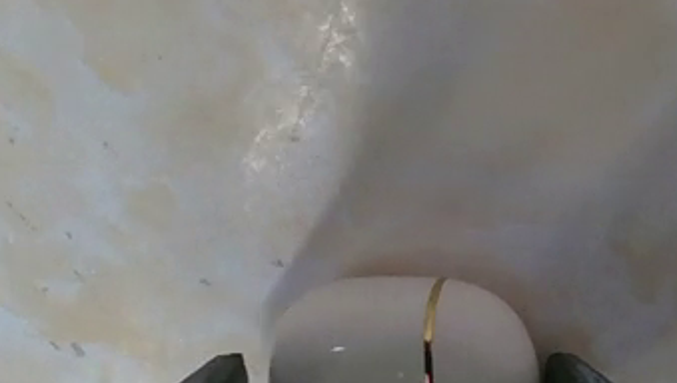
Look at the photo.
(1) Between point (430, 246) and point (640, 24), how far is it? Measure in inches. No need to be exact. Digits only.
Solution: 2
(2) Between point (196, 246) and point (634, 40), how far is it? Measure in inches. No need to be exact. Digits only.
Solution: 3
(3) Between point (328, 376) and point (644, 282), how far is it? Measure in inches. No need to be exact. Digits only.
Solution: 2
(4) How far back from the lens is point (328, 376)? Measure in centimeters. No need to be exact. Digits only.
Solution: 14
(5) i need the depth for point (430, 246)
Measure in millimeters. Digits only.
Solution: 144
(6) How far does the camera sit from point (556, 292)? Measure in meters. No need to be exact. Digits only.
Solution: 0.14
